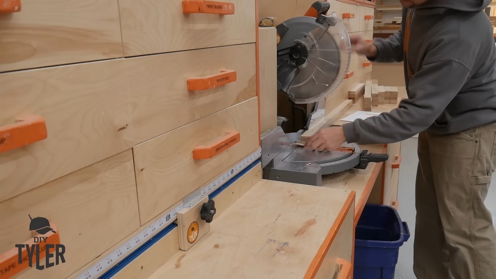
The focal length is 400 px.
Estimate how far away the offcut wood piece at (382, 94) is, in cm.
254.3
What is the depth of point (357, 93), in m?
2.539
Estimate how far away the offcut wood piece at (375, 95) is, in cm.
245.5
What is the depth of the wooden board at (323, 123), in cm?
193.6
